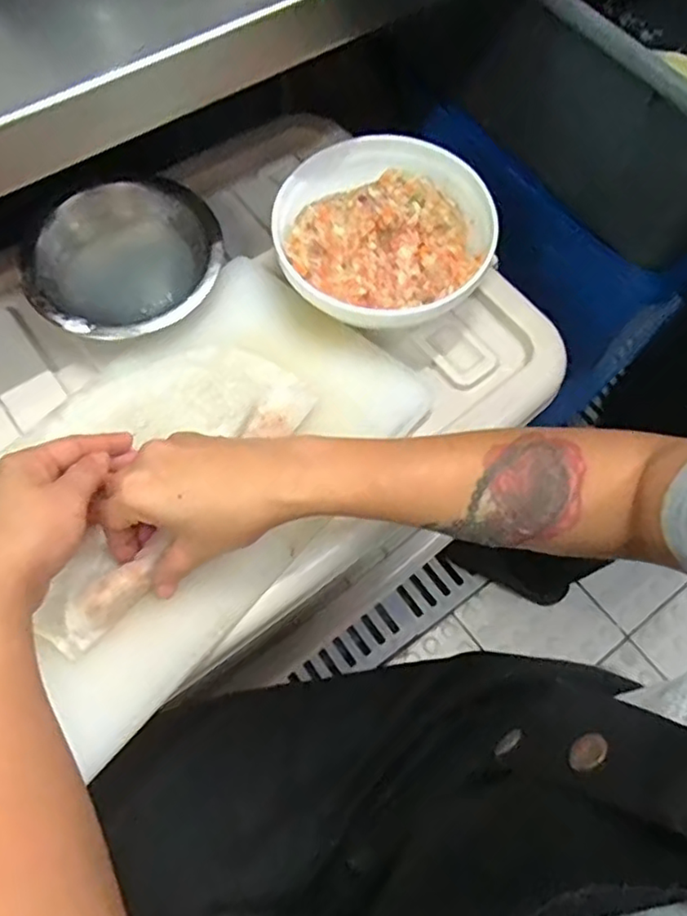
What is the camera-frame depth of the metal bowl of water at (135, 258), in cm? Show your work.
Edges: (19, 258), (226, 258)
Real span across the line of sight ≈ 16.2 cm
Span in pixels = 226 - 19 = 207 px
Focal length ≈ 640 px
Depth = focal length * real span / span in pixels = 640 * 16.2 / 207 = 50.1 cm
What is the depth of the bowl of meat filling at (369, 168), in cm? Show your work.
Edges: (271, 231), (498, 231)
Real span across the line of sight ≈ 17.9 cm
Span in pixels = 498 - 271 = 227 px
Depth = focal length * real span / span in pixels = 640 * 17.9 / 227 = 50.5 cm
